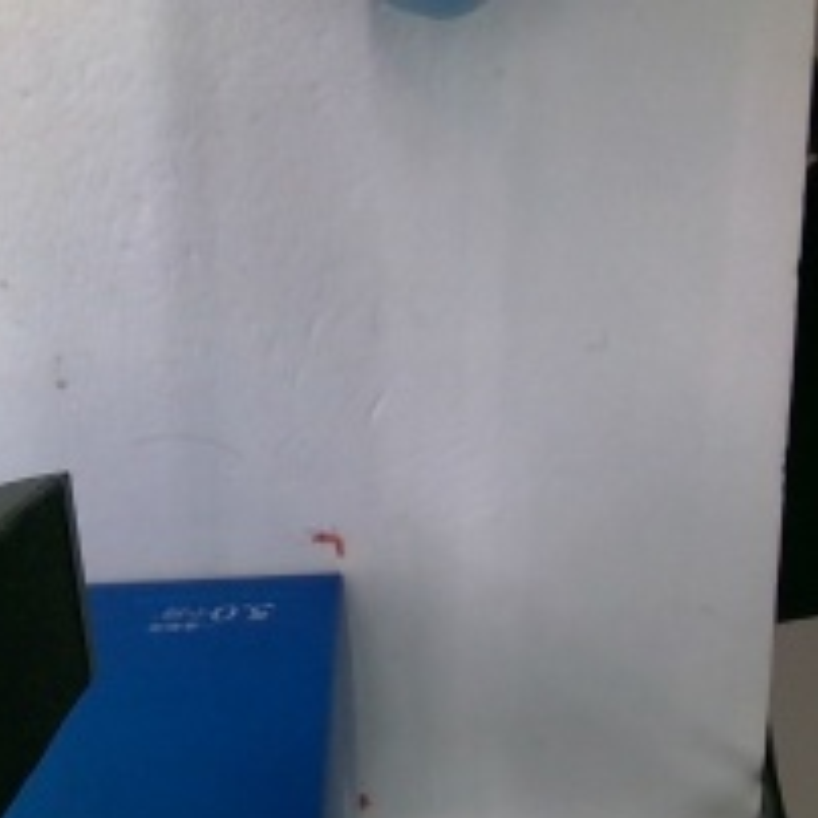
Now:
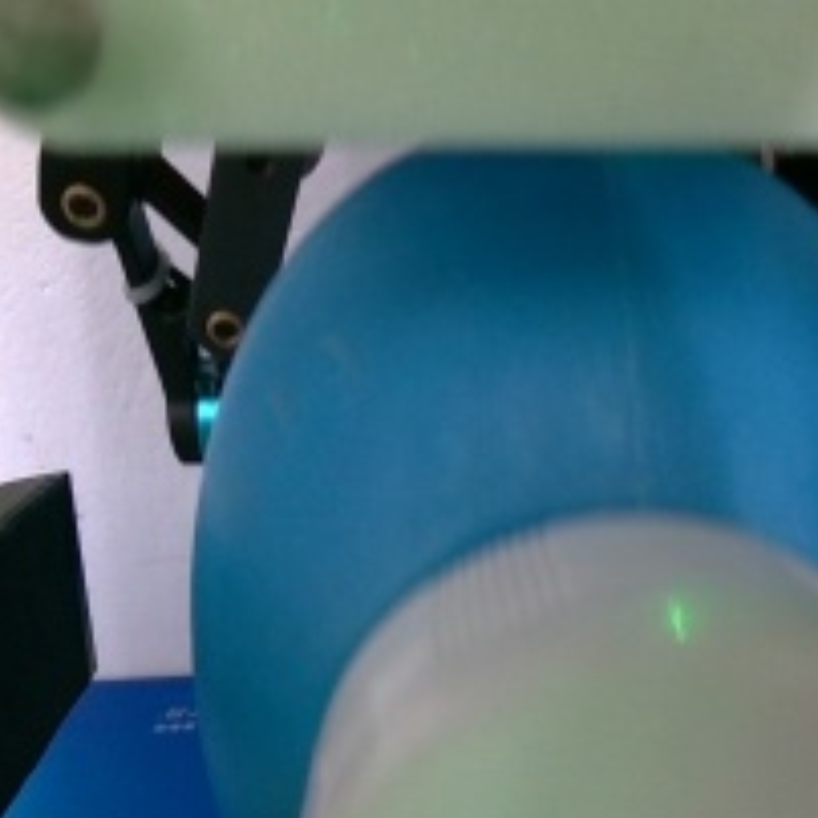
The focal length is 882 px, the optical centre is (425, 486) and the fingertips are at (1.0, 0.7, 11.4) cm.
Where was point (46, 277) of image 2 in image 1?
[29, 83]
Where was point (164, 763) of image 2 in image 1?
[163, 667]
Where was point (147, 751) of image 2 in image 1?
[144, 652]
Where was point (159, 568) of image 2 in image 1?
[158, 449]
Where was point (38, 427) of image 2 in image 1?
[16, 271]
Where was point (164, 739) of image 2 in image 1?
[161, 638]
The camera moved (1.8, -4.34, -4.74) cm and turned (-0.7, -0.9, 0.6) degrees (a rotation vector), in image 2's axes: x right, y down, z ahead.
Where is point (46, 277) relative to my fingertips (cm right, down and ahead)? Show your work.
Match in image 1: (29, 83)
Lens distortion: small
Corrected for the turn = (29, 83) rotated by (0.7, 0.9, -0.6) degrees = (39, 77)
Parallax in y = 77 - 277 = -200 px
Pixels from centre = 77 - 486 = -409 px
Depth = (focal length * move down - pixels from centre * move ahead) / parallax = (882 * (-4.34) - (-409) * (-4.74)) / (-200) = (-3827.88 - 1938.66) / (-200) = -5766.54 / (-200) = 28.8 cm
Right of the camera = (x - centre x) * depth / focal length = (46 - 425) * 28.8 / 882 = -12.4 cm
Down from the camera = (y - centre y) * depth / focal length = (277 - 486) * 28.8 / 882 = -6.8 cm
From the fingertips = (right, down, depth) - fingertips = (-12.4, -6.8, 28.8) - (1.0, 0.7, 11.4) = (-13.4, -7.5, 17.4) cm
Is that point where the fingertips would close? no
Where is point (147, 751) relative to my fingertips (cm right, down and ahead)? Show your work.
Match in image 1: (144, 652)
Lens distortion: small
Corrected for the turn = (144, 652) rotated by (0.7, 0.9, -0.6) degrees = (161, 643)
Parallax in y = 643 - 751 = -108 px
Pixels from centre = 643 - 486 = 157 px
Depth = (focal length * move down - pixels from centre * move ahead) / parallax = (882 * (-4.34) - 157 * (-4.74)) / (-108) = (-3827.88 - (-744.18)) / (-108) = -3083.7 / (-108) = 28.6 cm
Right of the camera = (x - centre x) * depth / focal length = (147 - 425) * 28.6 / 882 = -9.0 cm
Down from the camera = (y - centre y) * depth / focal length = (751 - 486) * 28.6 / 882 = 8.6 cm
From the fingertips = (right, down, depth) - fingertips = (-9.0, 8.6, 28.6) - (1.0, 0.7, 11.4) = (-10.0, 7.9, 17.2) cm
Is that point where the fingertips would close? no
